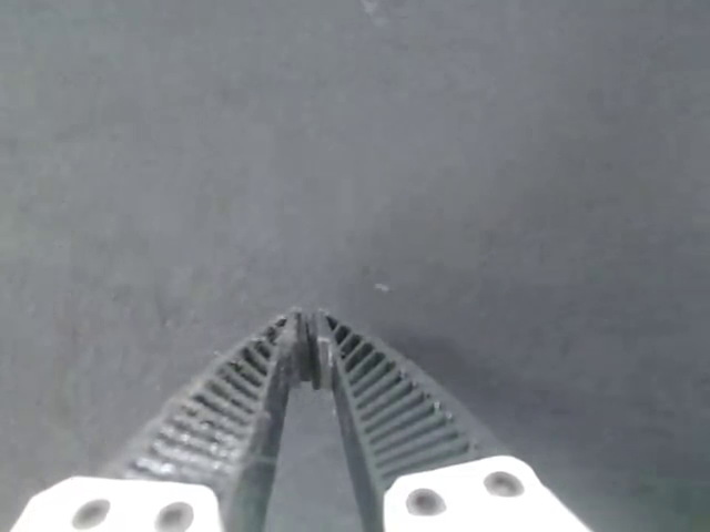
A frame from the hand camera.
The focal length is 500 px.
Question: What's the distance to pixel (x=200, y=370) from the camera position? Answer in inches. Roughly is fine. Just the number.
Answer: 6

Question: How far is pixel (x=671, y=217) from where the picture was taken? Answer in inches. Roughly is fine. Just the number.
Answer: 6

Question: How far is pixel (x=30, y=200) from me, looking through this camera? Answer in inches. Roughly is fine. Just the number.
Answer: 6

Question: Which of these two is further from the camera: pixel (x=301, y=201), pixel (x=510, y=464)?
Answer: pixel (x=301, y=201)

